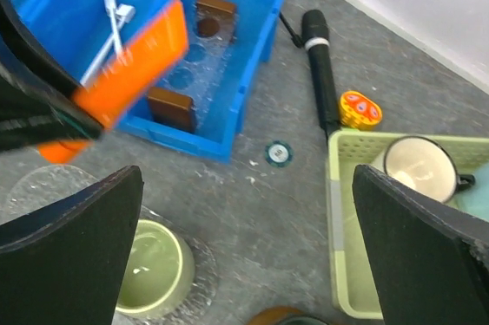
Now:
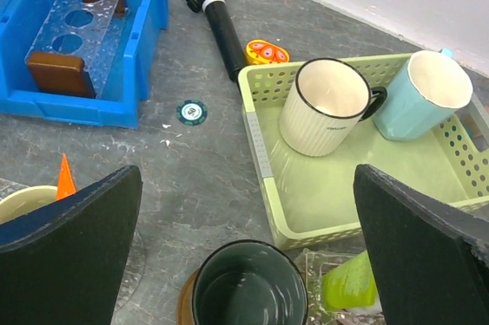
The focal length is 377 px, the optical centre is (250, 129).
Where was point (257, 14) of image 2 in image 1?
[358, 57]
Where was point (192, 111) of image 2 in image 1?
[279, 153]
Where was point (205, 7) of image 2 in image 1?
[309, 47]
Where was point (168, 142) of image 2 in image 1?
[252, 180]
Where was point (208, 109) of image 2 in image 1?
[293, 153]
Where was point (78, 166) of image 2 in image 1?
[173, 189]
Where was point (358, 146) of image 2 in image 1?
hidden
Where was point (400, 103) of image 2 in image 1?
[488, 196]
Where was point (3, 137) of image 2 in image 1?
[116, 148]
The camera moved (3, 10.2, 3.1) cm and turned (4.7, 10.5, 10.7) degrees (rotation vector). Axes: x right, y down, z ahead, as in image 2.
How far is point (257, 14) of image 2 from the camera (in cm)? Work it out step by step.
Same point in image 1: (358, 57)
Lens distortion: small
Without the rotation = (358, 57) rotated by (-4.7, -10.5, -10.7) degrees = (274, 79)
Parallax in y = 79 − 14 = 65 px
Pixels from centre = 79 − 129 = -50 px
Depth = (focal length × move down − pixels from centre × move ahead) ÷ parallax = (377 × 10.2 − (-50) × 3.1) ÷ 65 = (3845.4 − (-155)) ÷ 65 = 4000.4 ÷ 65 = 61.5 cm
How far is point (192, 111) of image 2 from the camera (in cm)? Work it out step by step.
Same point in image 1: (279, 153)
Lens distortion: small
Without the rotation = (279, 153) rotated by (-4.7, -10.5, -10.7) degrees = (217, 185)
Parallax in y = 185 − 111 = 74 px
Pixels from centre = 185 − 129 = 56 px
Depth = (focal length × move down − pixels from centre × move ahead) ÷ parallax = (377 × 10.2 − 56 × 3.1) ÷ 74 = (3845.4 − 173.6) ÷ 74 = 3671.8 ÷ 74 = 49.6 cm
